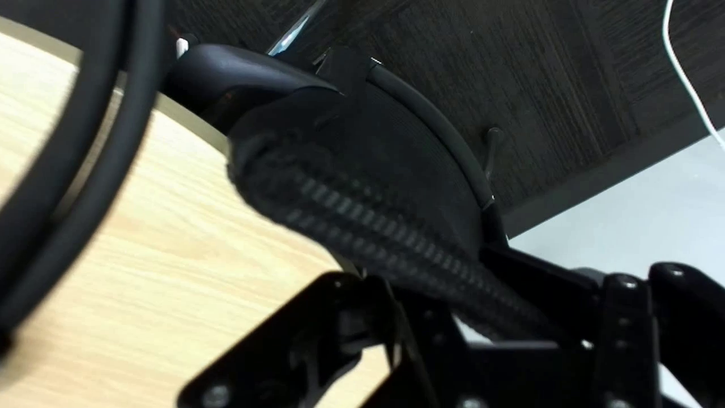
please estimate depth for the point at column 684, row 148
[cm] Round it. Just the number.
104

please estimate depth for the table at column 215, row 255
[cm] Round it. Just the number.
35

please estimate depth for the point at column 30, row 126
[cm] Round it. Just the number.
30

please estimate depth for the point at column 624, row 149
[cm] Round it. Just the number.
112

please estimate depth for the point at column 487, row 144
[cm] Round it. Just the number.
108

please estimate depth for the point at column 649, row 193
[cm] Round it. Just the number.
100

